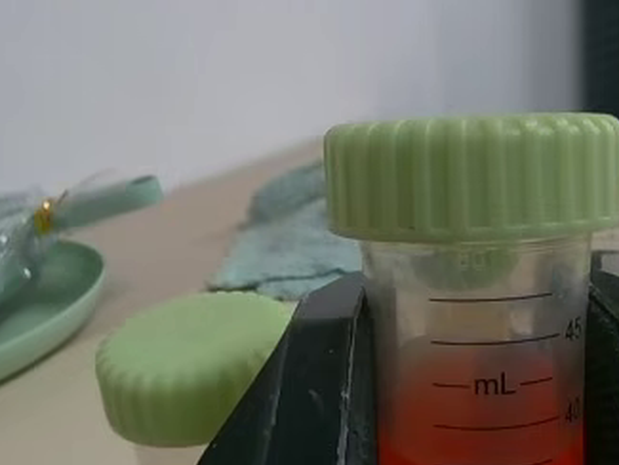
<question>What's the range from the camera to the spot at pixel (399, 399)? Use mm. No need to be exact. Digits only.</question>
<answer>83</answer>
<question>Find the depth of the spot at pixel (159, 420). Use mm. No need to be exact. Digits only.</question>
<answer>125</answer>
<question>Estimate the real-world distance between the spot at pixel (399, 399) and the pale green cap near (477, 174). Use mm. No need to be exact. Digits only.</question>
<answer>28</answer>
